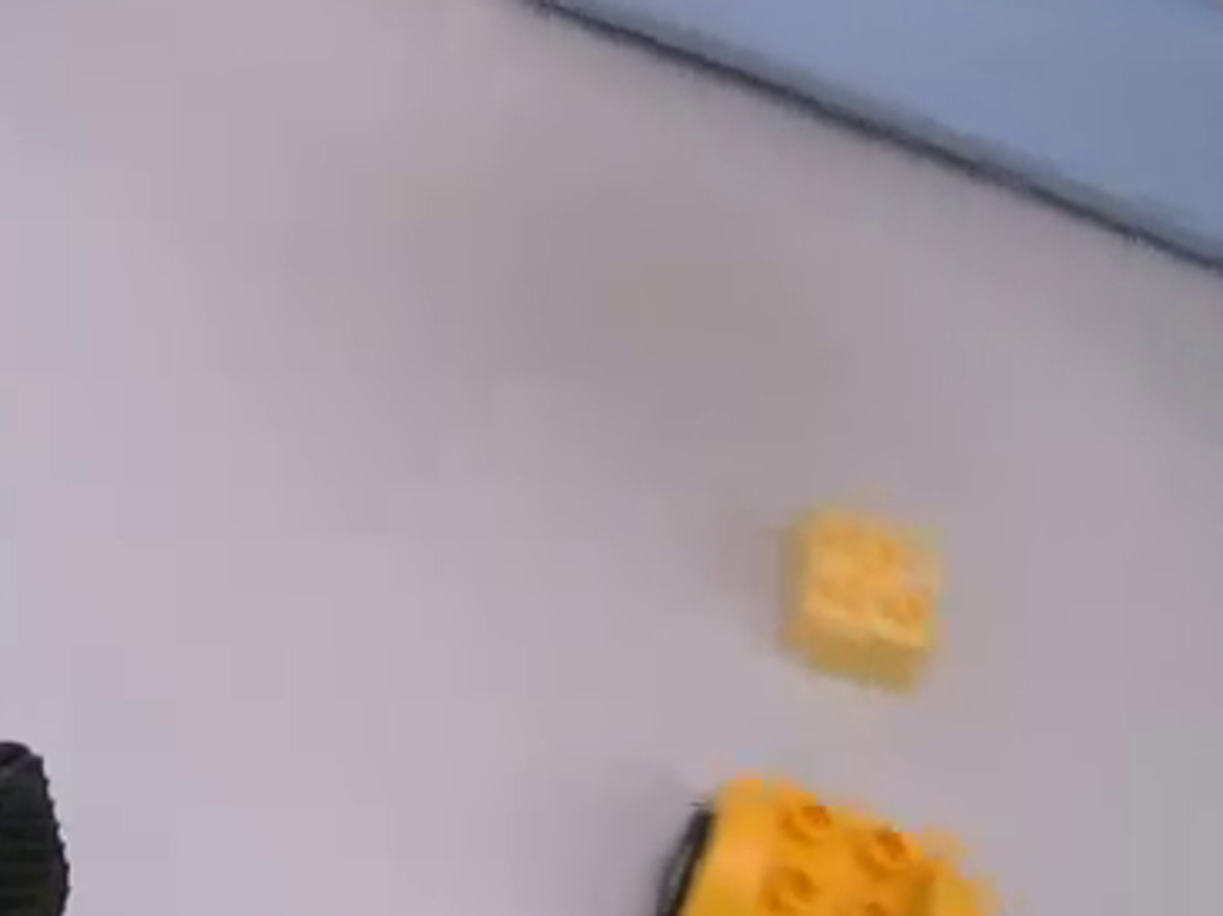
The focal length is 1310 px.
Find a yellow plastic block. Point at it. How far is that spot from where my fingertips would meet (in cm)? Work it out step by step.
Where the fingertips would meet: pixel (691, 810), depth: about 9.5 cm
Yellow plastic block: pixel (861, 594), depth: about 31.4 cm
Forward = object depth - fingertip depth = 31.4 - 9.5 = 21.9 cm
Right of the fingertips: about 4.2 cm
Down from the fingertips: about 2.7 cm
Straight-line distance = sqrt(forward^2 + right^2 + down^2) = sqrt(21.9^2 + 4.2^2 + 2.7^2) = 22.5 cm
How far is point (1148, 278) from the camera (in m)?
0.497
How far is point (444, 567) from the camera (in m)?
0.312
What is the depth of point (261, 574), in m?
0.298
